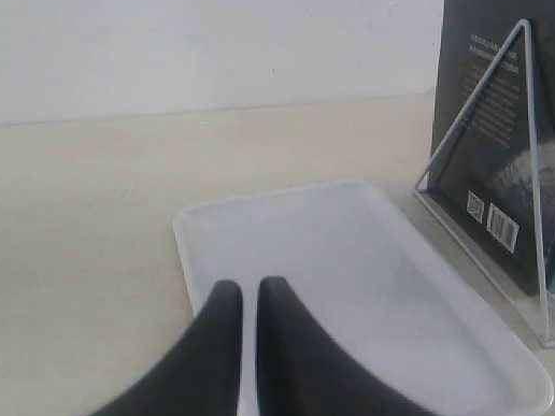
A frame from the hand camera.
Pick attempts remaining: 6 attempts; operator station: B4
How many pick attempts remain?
There are 6 pick attempts remaining.
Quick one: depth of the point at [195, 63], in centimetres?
65.1 cm
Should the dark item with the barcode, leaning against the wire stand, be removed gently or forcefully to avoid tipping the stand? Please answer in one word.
Gently
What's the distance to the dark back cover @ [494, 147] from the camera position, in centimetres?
38.6 cm
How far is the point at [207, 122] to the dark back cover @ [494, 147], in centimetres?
36.8 cm
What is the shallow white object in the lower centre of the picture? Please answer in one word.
Tray
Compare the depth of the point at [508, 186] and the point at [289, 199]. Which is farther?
The point at [289, 199]
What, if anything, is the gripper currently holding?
The gripper is not holding anything.
